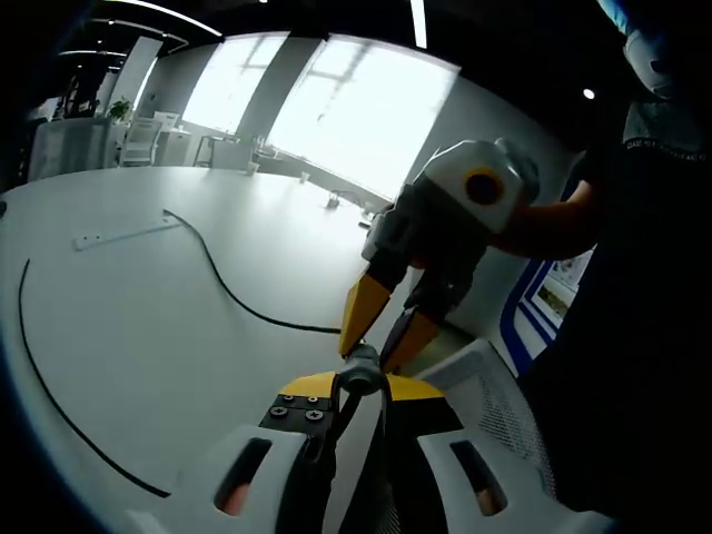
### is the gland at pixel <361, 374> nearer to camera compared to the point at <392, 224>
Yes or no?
Yes

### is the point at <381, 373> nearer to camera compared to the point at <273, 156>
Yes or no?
Yes

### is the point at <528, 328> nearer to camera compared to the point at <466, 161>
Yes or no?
No

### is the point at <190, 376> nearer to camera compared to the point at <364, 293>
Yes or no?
No

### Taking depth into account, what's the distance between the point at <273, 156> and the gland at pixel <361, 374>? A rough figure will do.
115 inches

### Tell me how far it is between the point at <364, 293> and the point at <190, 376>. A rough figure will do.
9 inches

